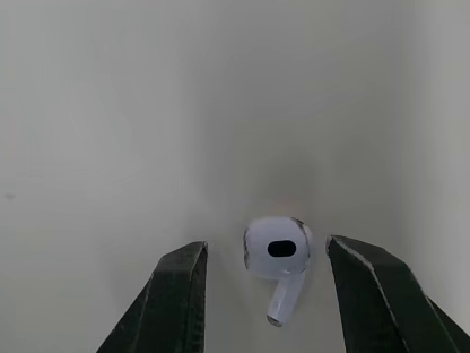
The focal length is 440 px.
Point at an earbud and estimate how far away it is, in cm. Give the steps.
Location: (276, 242)
Edge pixels: (251, 272), (304, 272)
Span in the image = 304 − 251 = 53 px
Real span ≈ 1.2 cm
Distance from the camera = focal length × real span ÷ span in the image = 440 × 1.2 ÷ 53 = 10.0 cm
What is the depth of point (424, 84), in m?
0.093
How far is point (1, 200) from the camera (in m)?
0.104
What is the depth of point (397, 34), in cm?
9.0
